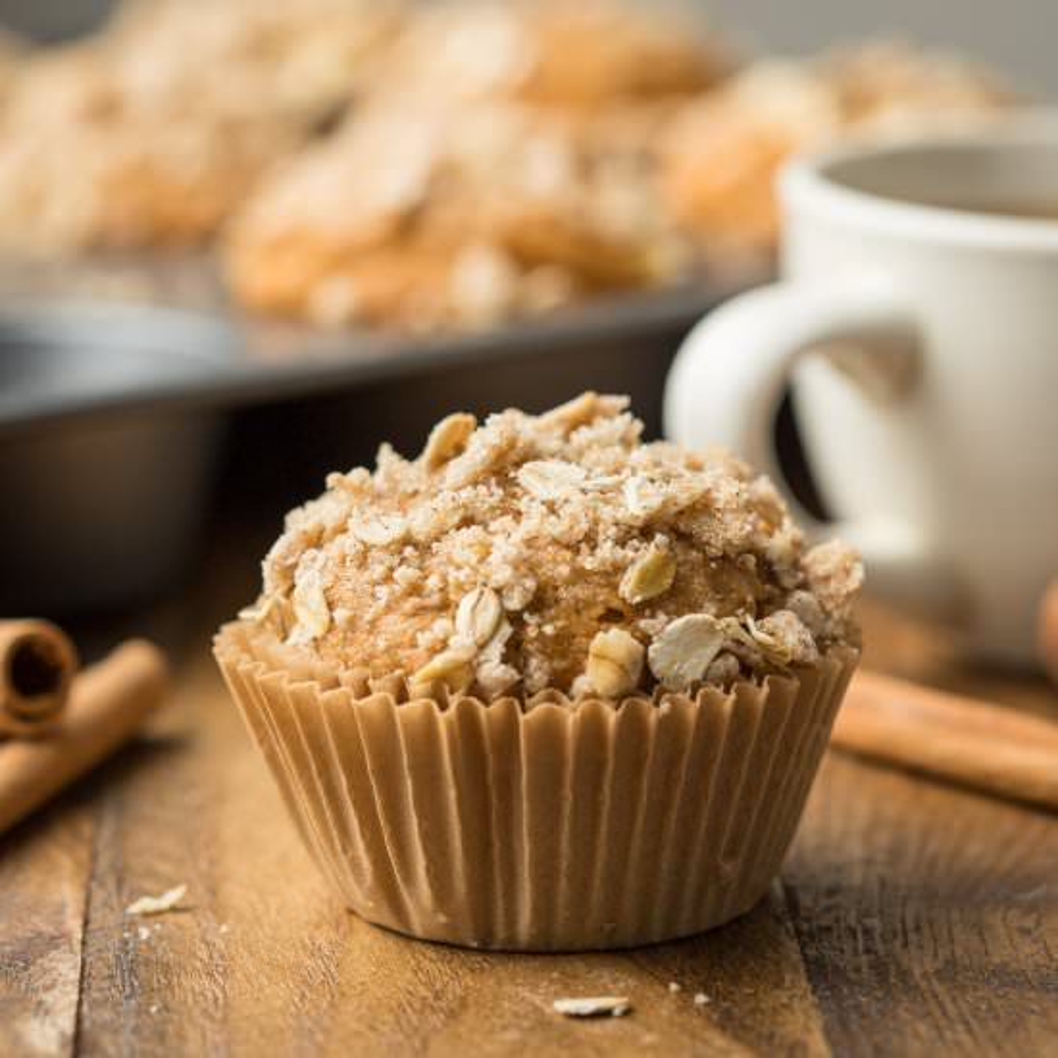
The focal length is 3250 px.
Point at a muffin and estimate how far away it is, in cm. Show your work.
Location: (545, 681)
Opposite edges: (233, 687), (851, 670)
Size in the image = √((851 - 233)² + (687 - 670)²) = 618 px
Actual size ≈ 6.7 cm
Depth = focal length · actual size / size in the image = 3250 · 6.7 / 618 = 35.2 cm
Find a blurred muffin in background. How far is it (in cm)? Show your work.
Location: (449, 220)
Opposite edges: (229, 235), (660, 204)
Size in the image = √((660 - 229)² + (235 - 204)²) = 432 px
Actual size ≈ 7.2 cm
Depth = focal length · actual size / size in the image = 3250 · 7.2 / 432 = 54.2 cm
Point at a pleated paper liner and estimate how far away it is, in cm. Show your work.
Location: (539, 795)
Opposite edges: (274, 772), (799, 818)
Size in the image = √((799 - 274)² + (818 - 772)²) = 527 px
Actual size ≈ 5.7 cm
Depth = focal length · actual size / size in the image = 3250 · 5.7 / 527 = 35.2 cm
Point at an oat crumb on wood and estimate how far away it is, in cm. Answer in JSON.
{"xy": [593, 1007], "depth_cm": 34.2}
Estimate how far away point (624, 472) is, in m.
0.358
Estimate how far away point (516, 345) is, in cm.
50.7
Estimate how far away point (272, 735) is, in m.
0.358
